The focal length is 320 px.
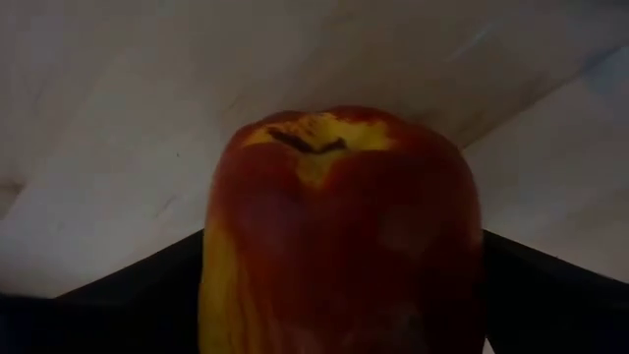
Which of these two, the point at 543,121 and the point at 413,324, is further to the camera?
the point at 543,121

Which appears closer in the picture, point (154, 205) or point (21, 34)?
point (21, 34)

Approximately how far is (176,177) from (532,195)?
122 mm

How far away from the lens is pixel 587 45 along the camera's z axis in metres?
0.083

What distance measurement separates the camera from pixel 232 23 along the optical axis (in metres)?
0.084

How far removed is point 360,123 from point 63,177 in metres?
0.104

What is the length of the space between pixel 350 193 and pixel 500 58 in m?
0.060

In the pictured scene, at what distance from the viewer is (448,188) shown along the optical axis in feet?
0.240

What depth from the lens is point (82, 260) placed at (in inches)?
5.13

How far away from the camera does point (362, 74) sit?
90mm

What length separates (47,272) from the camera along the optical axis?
0.135 m

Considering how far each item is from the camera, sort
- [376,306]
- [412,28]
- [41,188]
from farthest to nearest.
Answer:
[41,188] > [412,28] > [376,306]

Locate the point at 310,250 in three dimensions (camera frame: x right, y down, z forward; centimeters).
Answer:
(-0.1, 1.4, 6.3)

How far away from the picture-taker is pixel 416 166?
71 millimetres

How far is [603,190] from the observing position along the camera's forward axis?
106 mm

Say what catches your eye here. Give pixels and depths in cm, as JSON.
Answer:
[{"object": "red apple", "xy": [338, 236], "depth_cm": 6.3}]

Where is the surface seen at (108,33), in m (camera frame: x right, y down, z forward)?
(-0.058, -0.041, 0.087)
